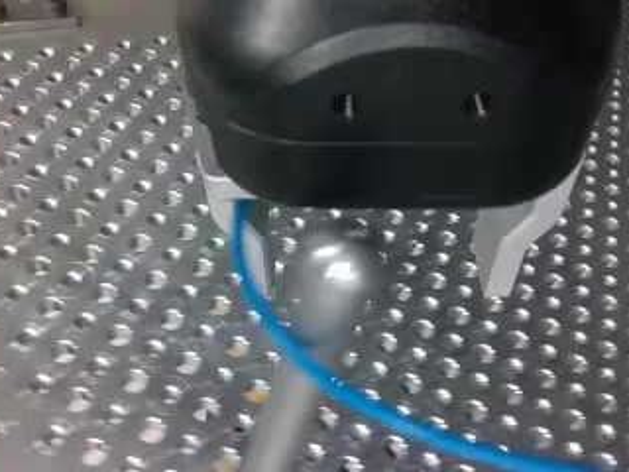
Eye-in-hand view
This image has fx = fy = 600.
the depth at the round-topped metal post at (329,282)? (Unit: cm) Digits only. 26.7
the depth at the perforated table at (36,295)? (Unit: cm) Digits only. 23.6
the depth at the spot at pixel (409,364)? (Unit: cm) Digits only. 24.9
